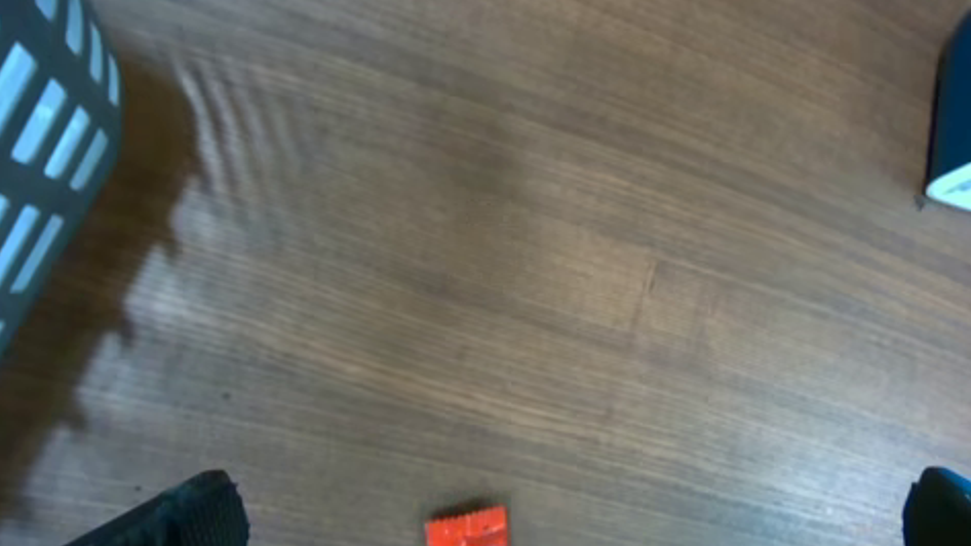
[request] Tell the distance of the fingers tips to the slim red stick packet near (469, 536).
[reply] Close to 21.1 centimetres.
